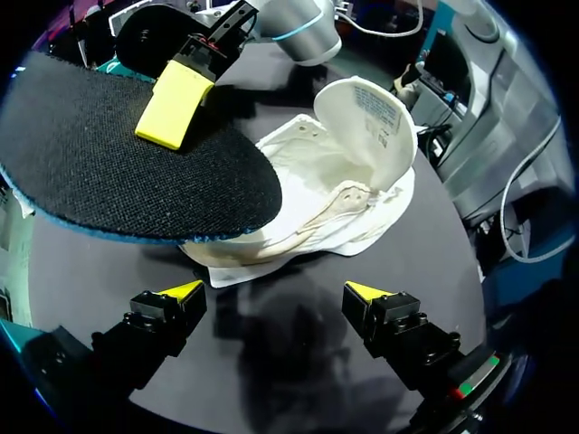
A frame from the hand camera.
measured depth of the spot at x=191, y=149 (cm): 7.4
farther of the spot at x=359, y=340 and the shoe at x=335, y=190: spot at x=359, y=340
the spot at x=381, y=240 depth value (cm): 21.9
